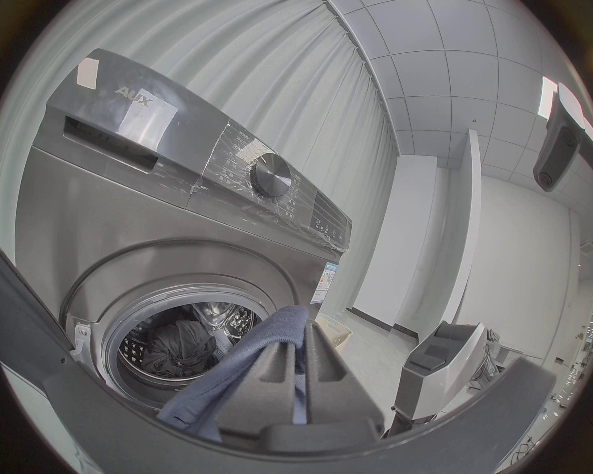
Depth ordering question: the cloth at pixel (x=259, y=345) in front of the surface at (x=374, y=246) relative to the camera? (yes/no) Yes.
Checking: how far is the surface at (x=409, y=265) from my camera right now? Approximately 200.8 cm.
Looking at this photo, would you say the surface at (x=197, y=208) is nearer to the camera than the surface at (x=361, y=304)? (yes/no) Yes.
